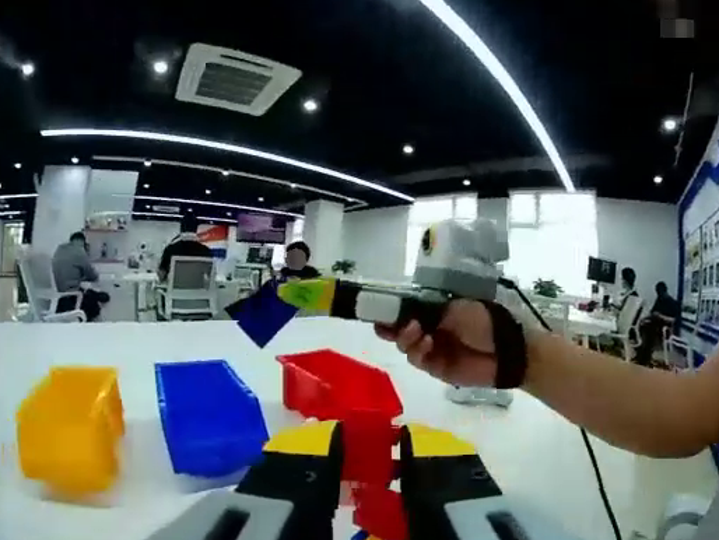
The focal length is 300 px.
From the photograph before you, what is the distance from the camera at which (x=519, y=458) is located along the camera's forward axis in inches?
11.35

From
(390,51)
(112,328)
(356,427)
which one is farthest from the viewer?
(390,51)

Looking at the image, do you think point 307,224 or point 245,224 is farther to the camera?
point 307,224

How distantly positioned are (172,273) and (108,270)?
5.076ft

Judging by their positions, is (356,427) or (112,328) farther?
(112,328)

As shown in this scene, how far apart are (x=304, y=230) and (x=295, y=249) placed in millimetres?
3575

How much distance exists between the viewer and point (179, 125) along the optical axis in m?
2.837

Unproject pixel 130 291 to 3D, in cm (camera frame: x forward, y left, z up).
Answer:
(233.6, 232.8, -17.5)

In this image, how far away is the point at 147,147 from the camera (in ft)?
10.926

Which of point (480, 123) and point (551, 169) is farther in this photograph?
point (551, 169)

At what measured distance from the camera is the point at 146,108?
2.264 meters

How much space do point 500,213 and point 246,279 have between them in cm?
426.9

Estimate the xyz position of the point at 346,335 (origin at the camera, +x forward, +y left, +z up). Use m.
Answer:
(0.974, 0.045, -0.218)

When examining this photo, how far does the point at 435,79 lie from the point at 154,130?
3.329 metres

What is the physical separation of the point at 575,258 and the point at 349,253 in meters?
4.597

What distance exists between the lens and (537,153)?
336.7 centimetres

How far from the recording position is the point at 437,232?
0.254m

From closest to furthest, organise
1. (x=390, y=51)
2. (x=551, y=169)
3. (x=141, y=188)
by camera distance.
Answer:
1. (x=390, y=51)
2. (x=551, y=169)
3. (x=141, y=188)

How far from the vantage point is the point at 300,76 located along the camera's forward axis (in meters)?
1.946

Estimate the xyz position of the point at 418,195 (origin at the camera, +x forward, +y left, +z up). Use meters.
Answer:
(5.707, -1.184, 1.505)

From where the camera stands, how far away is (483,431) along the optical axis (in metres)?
0.372

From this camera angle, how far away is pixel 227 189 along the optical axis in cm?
528.4

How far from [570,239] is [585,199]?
78.8 cm
